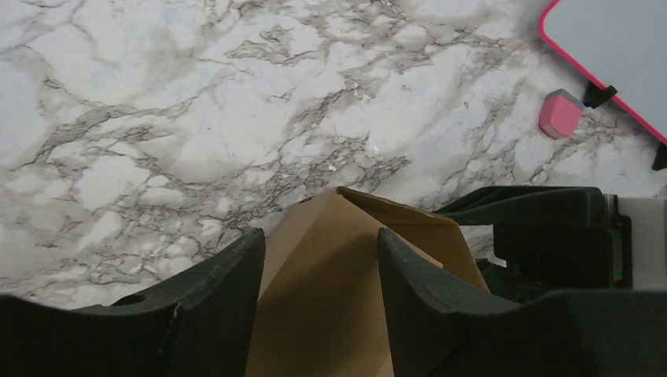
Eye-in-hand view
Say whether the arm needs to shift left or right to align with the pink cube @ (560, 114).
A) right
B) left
A) right
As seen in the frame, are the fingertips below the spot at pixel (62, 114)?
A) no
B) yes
B) yes
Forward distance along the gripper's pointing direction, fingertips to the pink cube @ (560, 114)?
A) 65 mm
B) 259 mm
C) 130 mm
B) 259 mm
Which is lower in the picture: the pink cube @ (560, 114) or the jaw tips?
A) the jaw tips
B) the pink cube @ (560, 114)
A) the jaw tips
